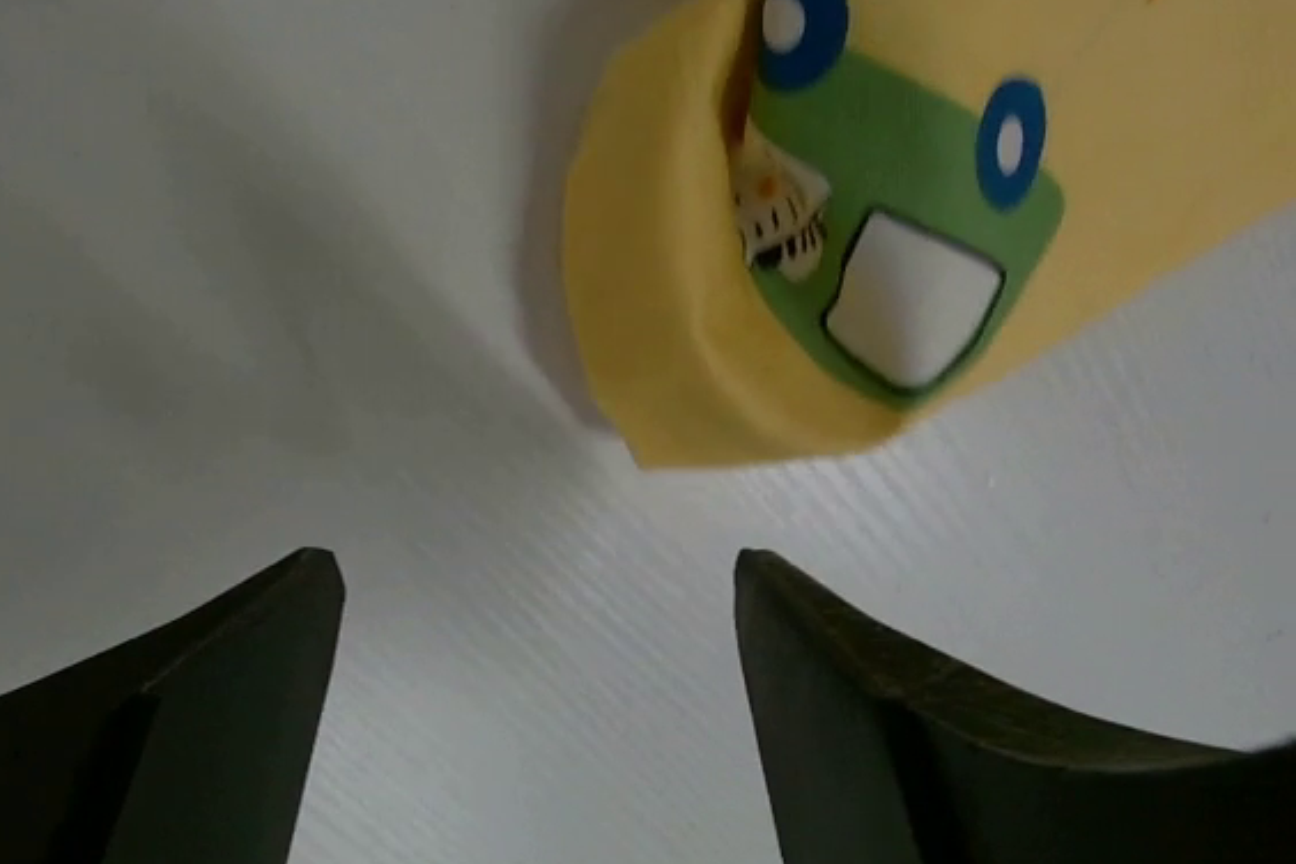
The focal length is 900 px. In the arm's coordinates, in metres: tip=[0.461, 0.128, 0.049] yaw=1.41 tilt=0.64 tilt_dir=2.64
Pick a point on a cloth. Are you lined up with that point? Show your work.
Cloth: pixel (931, 132)
Going straight down, the gripper lands at: (502, 511)
Gap right in the image: about 0.053 m
Gap up in the image: about 0.067 m
Image right, in the arm's axes = (cos(yaw), sin(yaw)) = (cos(1.41), sin(1.41)) = (0.160, 0.987)
Image up, in the arm's axes = (-sin(yaw), cos(yaw)) = (-0.987, 0.160)
Move = gap right * image right + gap up * image up = 0.053 * (0.160, 0.987) + 0.067 * (-0.987, 0.160) = (-0.058, 0.063) m
New position = tip + move = (0.461, 0.128) + (-0.058, 0.063) = (0.403, 0.191) m
Distance to move = sqrt((-0.058)^2 + 0.063^2) = 0.086 m
Lined up (within 0.02 m)? 0.086 >= 0.02, so no
